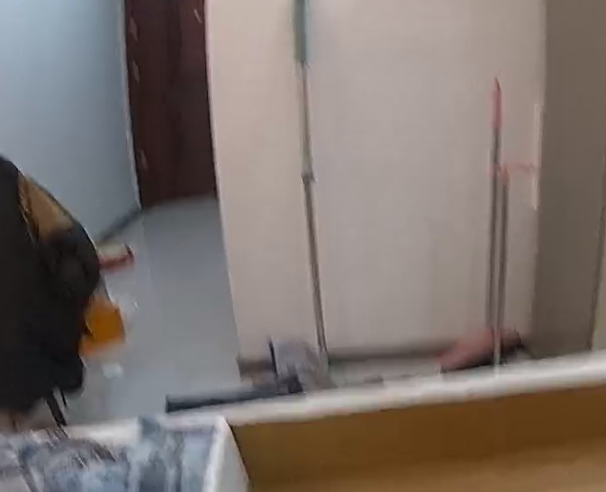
Roughly how far is the spot at pixel (149,146) from the spot at pixel (331,245) in the actual scene? Use a full sentence.

The straight-line distance between the spot at pixel (149,146) and the spot at pixel (331,245) is 9.8 feet.

how far away is the spot at pixel (149,146) from the camera in this shot
Use a full sentence.

The z-distance from the camera to the spot at pixel (149,146) is 13.8 feet.

Depth of the spot at pixel (344,191) minus depth of the spot at pixel (306,442)? Use a full sentence.

Subtracting the depth of the spot at pixel (306,442) from that of the spot at pixel (344,191) gives 4.4 feet.

If you stretched a string from the spot at pixel (563,283) straight to the spot at pixel (544,115), how long would it be? Use a full sentence.

The Euclidean distance from the spot at pixel (563,283) to the spot at pixel (544,115) measures 1.6 feet.

